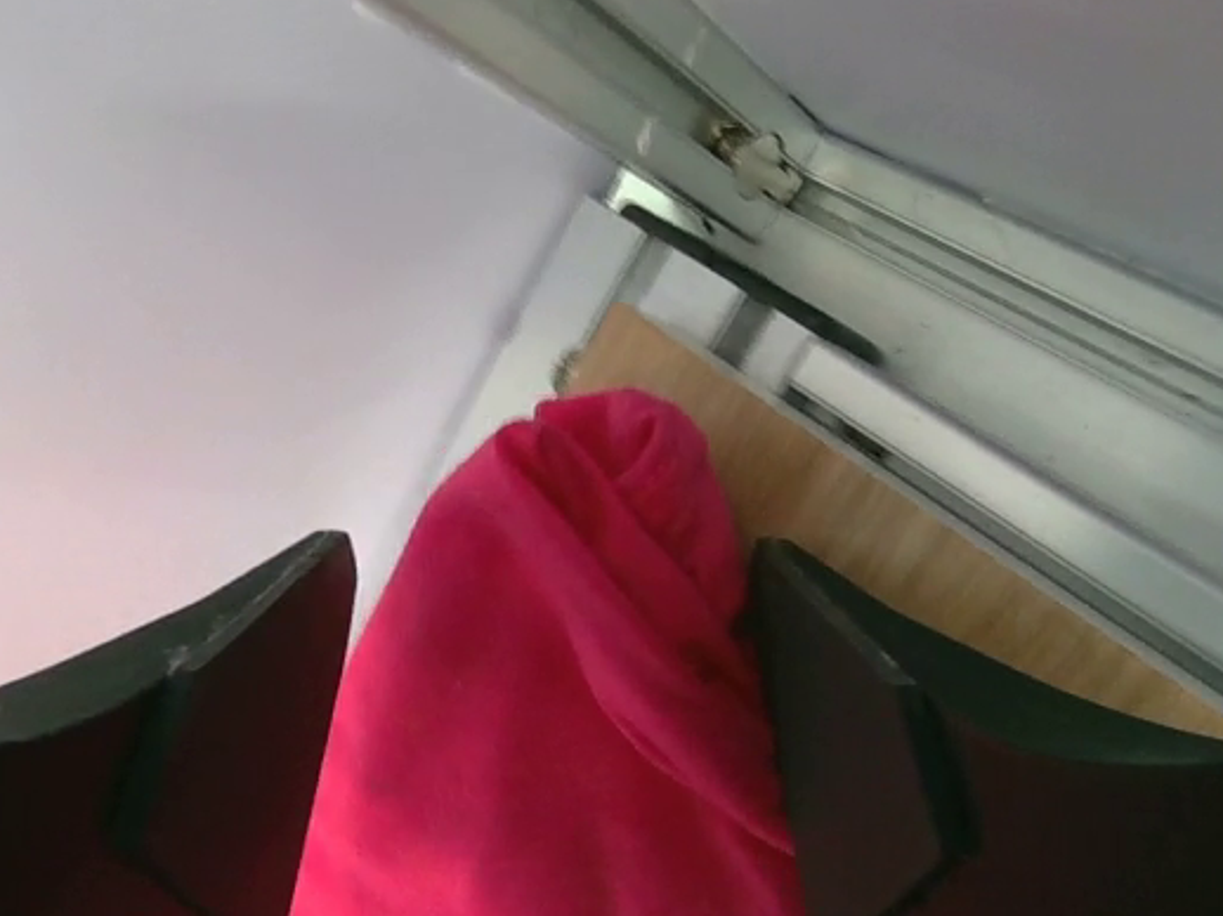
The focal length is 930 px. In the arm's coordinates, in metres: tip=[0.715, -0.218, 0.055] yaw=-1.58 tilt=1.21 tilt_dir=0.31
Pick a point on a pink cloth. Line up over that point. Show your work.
Pink cloth: at (589, 525)
Going straight down, the gripper lands at: (545, 563)
Gap right in the image ≈ 0.018 m
Gap up in the image ≈ 0.004 m
Image right, in the arm's axes = (cos(yaw), sin(yaw)) = (cos(-1.58), sin(-1.58)) = (-0.009, -1.000)
Image up, in the arm's axes = (-sin(yaw), cos(yaw)) = (1.000, -0.009)
Move = gap right · image right + gap up · image up = 0.018 · (-0.009, -1.000) + 0.004 · (1.000, -0.009) = (0.004, -0.018) m
New position = tip + move = (0.715, -0.218) + (0.004, -0.018) = (0.719, -0.236) m
Length of the move = √(0.004² + (-0.018)²) = 0.018 m
Lined up before the move (within 0.02 m)? 0.018 < 0.02, so yes
